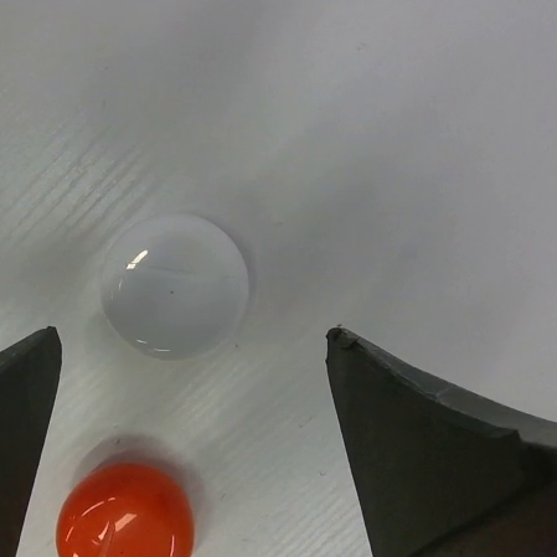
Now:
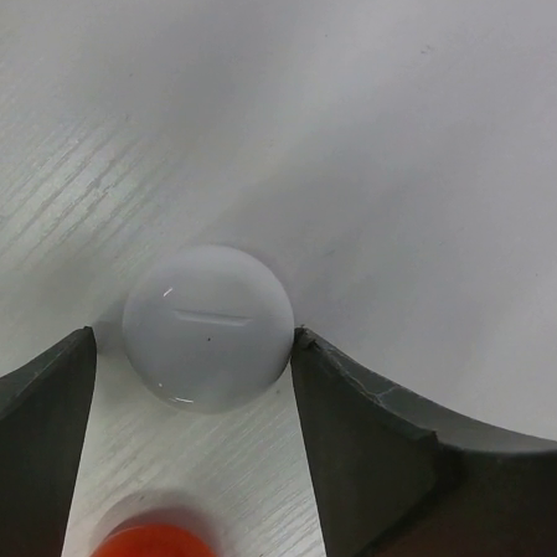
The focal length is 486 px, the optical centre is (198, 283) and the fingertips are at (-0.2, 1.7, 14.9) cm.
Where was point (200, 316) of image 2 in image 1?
[163, 272]
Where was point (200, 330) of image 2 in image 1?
[163, 284]
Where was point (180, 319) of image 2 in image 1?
[144, 274]
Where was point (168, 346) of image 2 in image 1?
[135, 297]
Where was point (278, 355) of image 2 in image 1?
[236, 310]
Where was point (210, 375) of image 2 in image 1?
[173, 322]
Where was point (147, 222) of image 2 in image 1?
[121, 195]
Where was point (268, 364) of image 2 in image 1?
[227, 317]
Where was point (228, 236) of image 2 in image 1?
[194, 208]
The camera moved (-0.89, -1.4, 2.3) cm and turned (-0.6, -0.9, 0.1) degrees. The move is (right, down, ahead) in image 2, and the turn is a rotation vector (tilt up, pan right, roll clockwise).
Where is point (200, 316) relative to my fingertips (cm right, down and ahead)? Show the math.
Same point in image 1: (163, 272)
Lens distortion: small
Without the rotation = (163, 272) rotated by (0.6, 0.9, -0.1) degrees = (171, 267)
Parallax in y = 267 - 316 = -49 px
Pixels from centre = 267 - 283 = -16 px
Depth = (focal length * move down - pixels from centre * move ahead) / parallax = (486 * (-1.4) - (-16) * 2.3) / (-49) = (-680.4 - (-36.8)) / (-49) = -643.6 / (-49) = 13.1 cm
Right of the camera = (x - centre x) * depth / focal length = (200 - 198) * 13.1 / 486 = 0.1 cm
Down from the camera = (y - centre y) * depth / focal length = (316 - 283) * 13.1 / 486 = 0.9 cm
From the fingertips = (right, down, depth) - fingertips = (0.1, 0.9, 13.1) - (-0.2, 1.7, 14.9) = (0.3, -0.8, -1.8) cm
Would the fingertips close on that exact spot? no
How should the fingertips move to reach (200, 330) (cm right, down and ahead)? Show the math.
Same point in image 1: (163, 284)
Lens distortion: small
Without the rotation = (163, 284) rotated by (0.6, 0.9, -0.1) degrees = (171, 279)
Parallax in y = 279 - 330 = -51 px
Pixels from centre = 279 - 283 = -4 px
Depth = (focal length * move down - pixels from centre * move ahead) / parallax = (486 * (-1.4) - (-4) * 2.3) / (-51) = (-680.4 - (-9.2)) / (-51) = -671.2 / (-51) = 13.2 cm
Right of the camera = (x - centre x) * depth / focal length = (200 - 198) * 13.2 / 486 = 0.1 cm
Down from the camera = (y - centre y) * depth / focal length = (330 - 283) * 13.2 / 486 = 1.3 cm
From the fingertips = (right, down, depth) - fingertips = (0.1, 1.3, 13.2) - (-0.2, 1.7, 14.9) = (0.3, -0.4, -1.7) cm
Would the fingertips close on that exact spot? maybe
